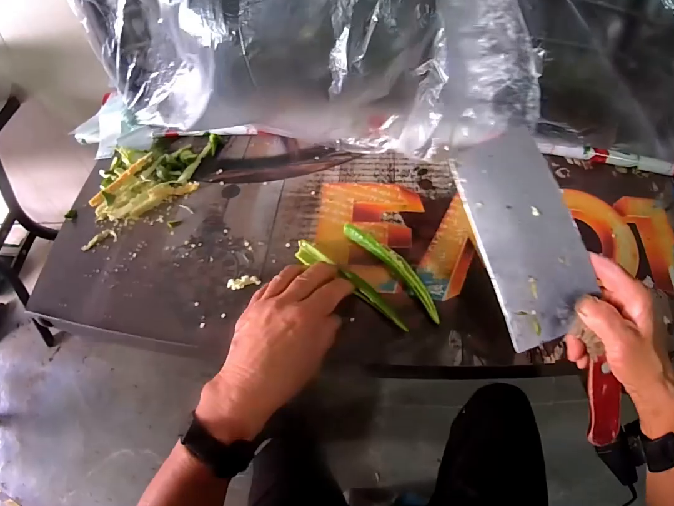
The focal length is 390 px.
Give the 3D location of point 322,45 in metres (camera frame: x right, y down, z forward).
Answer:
(-0.011, -0.172, 0.286)

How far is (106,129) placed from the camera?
536 millimetres

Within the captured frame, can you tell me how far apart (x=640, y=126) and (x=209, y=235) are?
1.830 feet

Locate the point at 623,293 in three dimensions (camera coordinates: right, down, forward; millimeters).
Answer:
(225, 33, 237)

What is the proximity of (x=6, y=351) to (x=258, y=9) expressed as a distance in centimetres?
176.8

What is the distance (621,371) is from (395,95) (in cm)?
31.1

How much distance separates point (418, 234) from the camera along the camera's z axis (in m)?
0.387

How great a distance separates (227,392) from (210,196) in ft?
0.865

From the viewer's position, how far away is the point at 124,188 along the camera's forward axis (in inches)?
17.71

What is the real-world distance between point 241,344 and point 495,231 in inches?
8.96

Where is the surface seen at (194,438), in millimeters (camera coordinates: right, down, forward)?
(-102, 136, 243)

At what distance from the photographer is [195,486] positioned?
22.9cm

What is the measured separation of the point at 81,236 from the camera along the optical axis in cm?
44.7

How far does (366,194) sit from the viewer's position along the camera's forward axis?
1.380ft

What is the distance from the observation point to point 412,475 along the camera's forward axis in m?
0.849

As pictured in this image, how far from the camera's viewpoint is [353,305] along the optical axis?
0.355 meters

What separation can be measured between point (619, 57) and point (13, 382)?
6.534 ft

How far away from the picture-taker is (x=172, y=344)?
357mm
